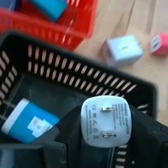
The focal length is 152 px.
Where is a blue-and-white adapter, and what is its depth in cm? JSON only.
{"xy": [27, 121], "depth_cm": 12.7}
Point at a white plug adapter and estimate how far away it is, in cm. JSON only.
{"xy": [103, 120], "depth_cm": 8.6}
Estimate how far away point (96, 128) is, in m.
0.085
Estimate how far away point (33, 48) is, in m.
0.142
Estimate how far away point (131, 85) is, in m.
0.160
